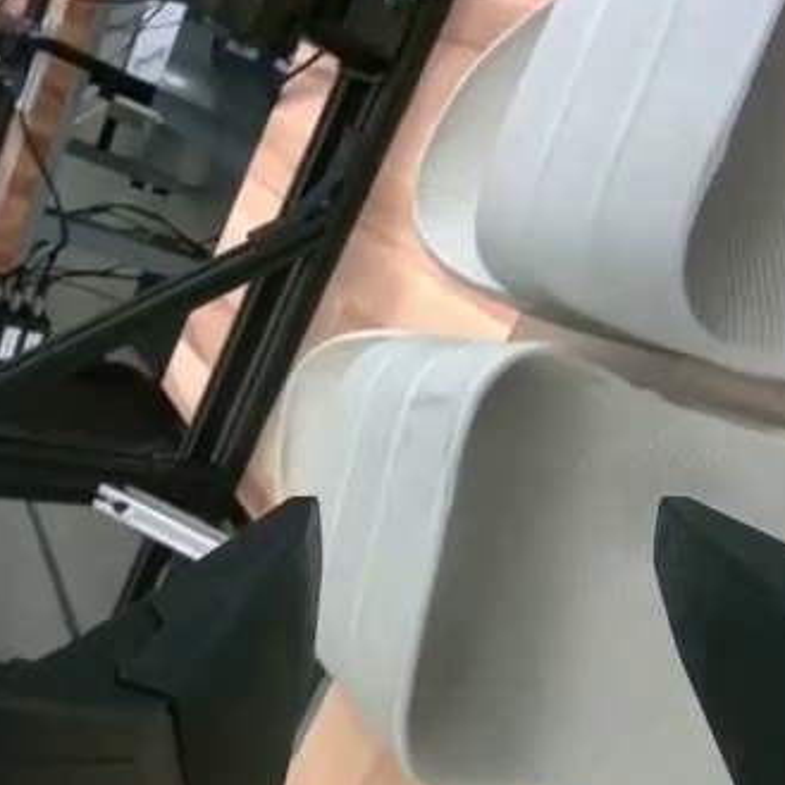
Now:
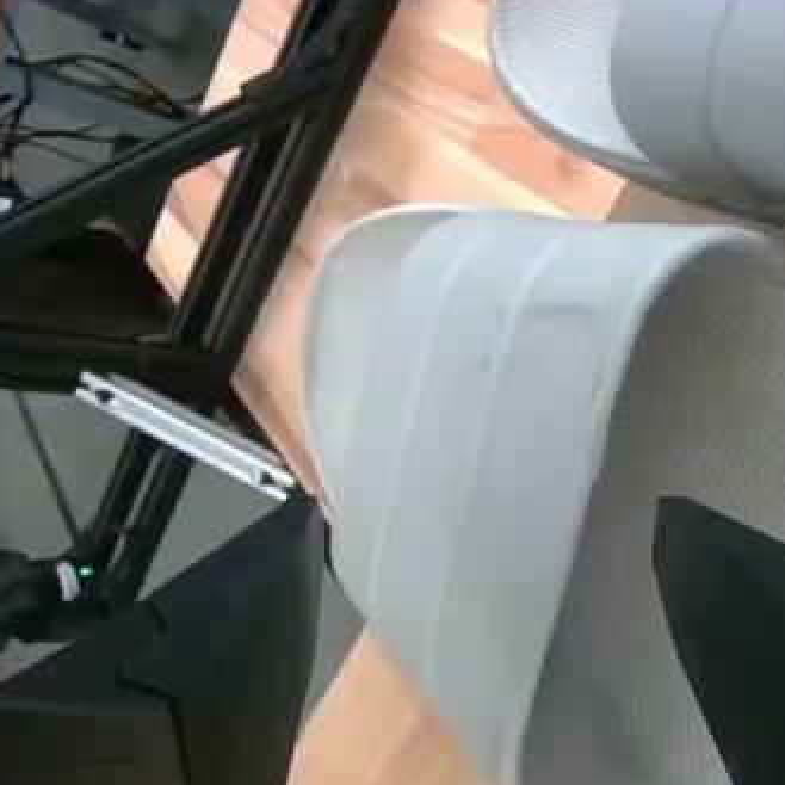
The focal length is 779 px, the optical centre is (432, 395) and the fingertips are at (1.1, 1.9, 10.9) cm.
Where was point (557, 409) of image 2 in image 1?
[424, 472]
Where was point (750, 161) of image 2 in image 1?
[560, 286]
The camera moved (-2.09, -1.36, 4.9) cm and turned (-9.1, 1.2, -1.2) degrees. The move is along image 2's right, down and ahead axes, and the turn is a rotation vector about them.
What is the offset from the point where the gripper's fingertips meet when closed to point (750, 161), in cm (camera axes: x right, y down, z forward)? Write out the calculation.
Same point in image 1: (560, 286)
Lens distortion: small
Without the rotation = (560, 286) rotated by (9.1, -1.2, 1.2) degrees = (551, 159)
Disparity in x = 551 - 750 = -199 px
Pixels from centre = 551 - 432 = 119 px
Depth = (focal length * move right - pixels from centre * move ahead) / disparity = (779 * (-2.09) - 119 * 4.9) / (-199) = (-1628.11 - 583.1) / (-199) = -2211.21 / (-199) = 11.1 cm
Right of the camera = (x - centre x) * depth / focal length = (750 - 432) * 11.1 / 779 = 4.5 cm
Down from the camera = (y - centre y) * depth / focal length = (161 - 395) * 11.1 / 779 = -3.3 cm
From the fingertips = (right, down, depth) - fingertips = (4.5, -3.3, 11.1) - (1.1, 1.9, 10.9) = (3.4, -5.2, 0.2) cm
Would closing now pinch that exact spot? no
